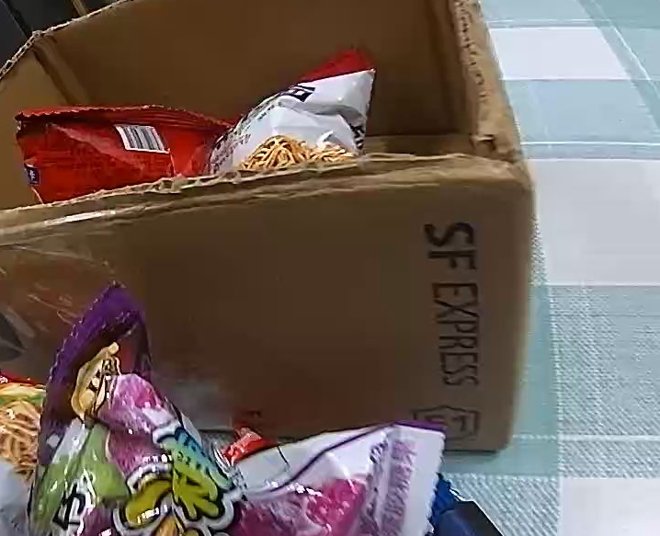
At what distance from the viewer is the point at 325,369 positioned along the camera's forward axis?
0.502ft

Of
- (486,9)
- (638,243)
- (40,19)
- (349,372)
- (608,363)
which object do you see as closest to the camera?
(349,372)

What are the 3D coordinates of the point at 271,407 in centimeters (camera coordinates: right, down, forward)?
(-1.8, 4.5, 17.7)

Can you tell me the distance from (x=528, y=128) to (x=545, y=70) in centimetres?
7.4

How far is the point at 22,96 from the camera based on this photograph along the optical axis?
0.254 metres

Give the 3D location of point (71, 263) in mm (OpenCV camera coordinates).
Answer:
(-65, -2, 132)

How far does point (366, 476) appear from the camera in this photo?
12.5 cm

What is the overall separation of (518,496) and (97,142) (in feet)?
0.648

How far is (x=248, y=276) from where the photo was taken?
0.417 feet

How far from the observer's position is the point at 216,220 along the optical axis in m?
0.114

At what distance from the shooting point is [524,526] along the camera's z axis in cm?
16.0

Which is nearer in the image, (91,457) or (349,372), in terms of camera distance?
(91,457)

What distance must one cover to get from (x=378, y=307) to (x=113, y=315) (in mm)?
63

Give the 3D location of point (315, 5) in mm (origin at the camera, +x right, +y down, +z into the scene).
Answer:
(-1, -125, 249)

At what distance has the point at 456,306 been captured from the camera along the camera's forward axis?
4.88 inches

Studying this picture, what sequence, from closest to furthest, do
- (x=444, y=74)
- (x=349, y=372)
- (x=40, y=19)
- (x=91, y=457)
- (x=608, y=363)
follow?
(x=91, y=457)
(x=349, y=372)
(x=608, y=363)
(x=444, y=74)
(x=40, y=19)

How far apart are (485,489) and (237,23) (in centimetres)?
23.1

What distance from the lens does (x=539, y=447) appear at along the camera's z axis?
0.177m

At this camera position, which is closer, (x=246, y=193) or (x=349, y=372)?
(x=246, y=193)

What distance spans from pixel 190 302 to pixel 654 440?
0.527 feet

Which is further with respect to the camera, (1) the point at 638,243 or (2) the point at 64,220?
(1) the point at 638,243

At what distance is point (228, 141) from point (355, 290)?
5.79 inches

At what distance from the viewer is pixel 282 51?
27.0cm
